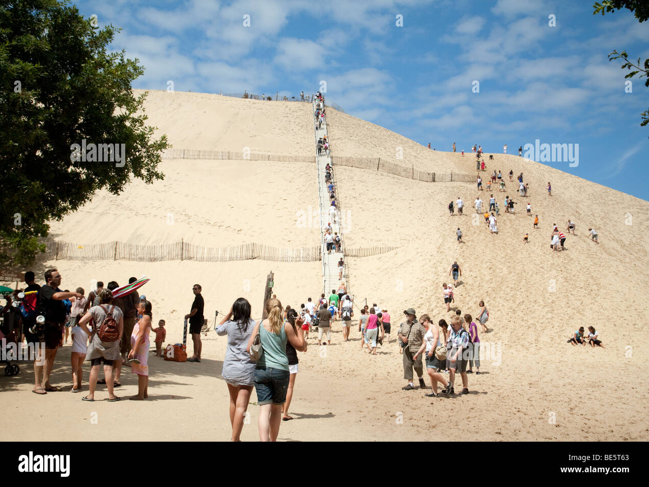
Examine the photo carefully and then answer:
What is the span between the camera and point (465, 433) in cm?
801

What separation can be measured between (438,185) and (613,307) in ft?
83.6

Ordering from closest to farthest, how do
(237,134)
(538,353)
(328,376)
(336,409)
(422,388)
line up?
(336,409)
(422,388)
(328,376)
(538,353)
(237,134)

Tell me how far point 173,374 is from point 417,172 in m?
41.0

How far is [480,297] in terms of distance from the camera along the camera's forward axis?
22137 millimetres

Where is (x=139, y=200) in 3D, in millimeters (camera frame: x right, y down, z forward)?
(-15262, -3549, 38600)

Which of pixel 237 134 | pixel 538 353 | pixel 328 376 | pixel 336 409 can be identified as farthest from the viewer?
pixel 237 134

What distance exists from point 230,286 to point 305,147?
26257 mm

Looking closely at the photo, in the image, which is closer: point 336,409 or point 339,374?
point 336,409

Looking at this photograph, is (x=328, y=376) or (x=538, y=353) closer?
(x=328, y=376)

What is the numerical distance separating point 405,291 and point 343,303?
5246mm

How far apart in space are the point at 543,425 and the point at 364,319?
1082 cm

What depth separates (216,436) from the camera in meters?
6.65

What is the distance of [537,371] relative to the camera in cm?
1471

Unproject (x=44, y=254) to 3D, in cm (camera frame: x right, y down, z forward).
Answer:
(-1883, 77, 3150)

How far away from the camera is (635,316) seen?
20914 mm

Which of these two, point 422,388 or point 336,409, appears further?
point 422,388

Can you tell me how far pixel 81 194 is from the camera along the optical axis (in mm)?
12286

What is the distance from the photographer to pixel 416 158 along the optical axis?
2151 inches

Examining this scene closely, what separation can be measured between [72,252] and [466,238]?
25408 millimetres

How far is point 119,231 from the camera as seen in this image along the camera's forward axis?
34.1 m

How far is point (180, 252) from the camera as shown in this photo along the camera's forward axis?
102ft

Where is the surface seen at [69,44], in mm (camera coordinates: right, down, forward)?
(-6369, -4966, 11700)
